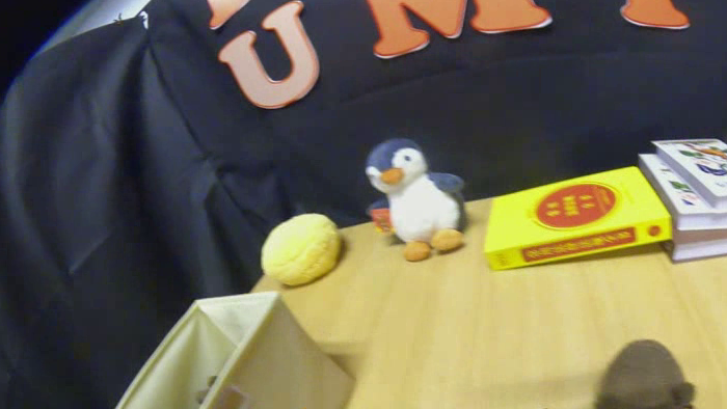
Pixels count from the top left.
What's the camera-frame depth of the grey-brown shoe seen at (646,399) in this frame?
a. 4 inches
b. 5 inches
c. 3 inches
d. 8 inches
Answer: b
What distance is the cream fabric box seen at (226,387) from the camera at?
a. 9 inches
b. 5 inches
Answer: a
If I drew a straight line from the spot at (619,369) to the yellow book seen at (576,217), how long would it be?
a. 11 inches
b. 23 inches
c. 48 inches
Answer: a
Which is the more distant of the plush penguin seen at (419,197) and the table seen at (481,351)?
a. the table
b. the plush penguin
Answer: b
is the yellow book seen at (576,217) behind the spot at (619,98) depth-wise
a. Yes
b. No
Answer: b
